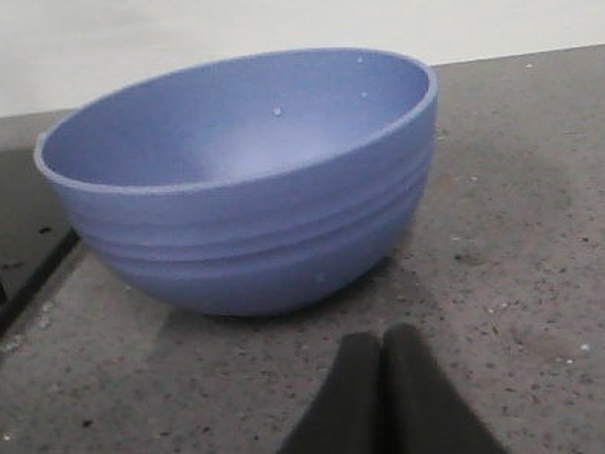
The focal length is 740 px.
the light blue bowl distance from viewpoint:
21 centimeters
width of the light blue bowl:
12 centimeters
